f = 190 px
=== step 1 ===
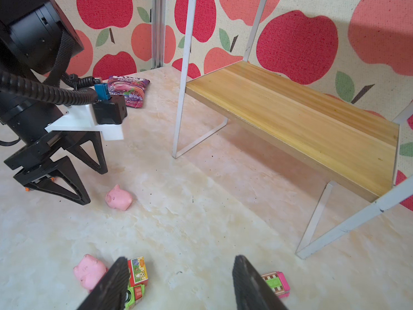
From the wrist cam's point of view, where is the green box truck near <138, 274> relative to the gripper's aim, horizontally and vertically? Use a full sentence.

Centering the claw on the green box truck near <138, 274> means moving it 0.053 m left and 0.145 m down.

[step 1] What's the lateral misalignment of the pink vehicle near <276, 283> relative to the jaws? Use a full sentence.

Laterally, the pink vehicle near <276, 283> lies away from the gripper tips by 0.127 m right.

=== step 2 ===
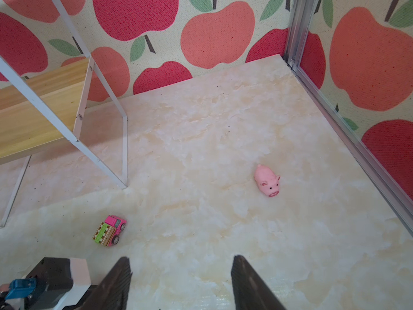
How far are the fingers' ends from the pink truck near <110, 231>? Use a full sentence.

Measured at the fingertips, my distance to the pink truck near <110, 231> is 0.247 m.

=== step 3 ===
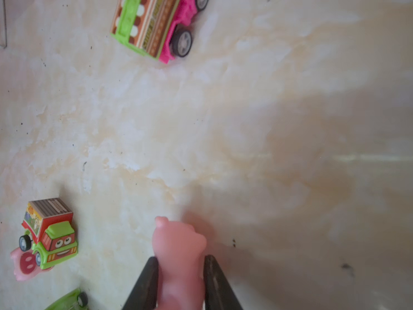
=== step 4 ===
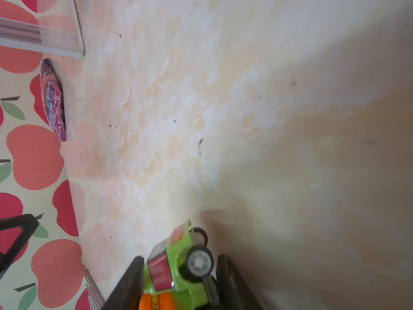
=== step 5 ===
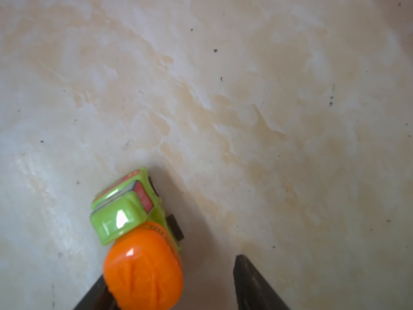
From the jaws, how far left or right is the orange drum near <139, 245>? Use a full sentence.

Measured sideways from the fingers, the position of the orange drum near <139, 245> is 0.014 m left.

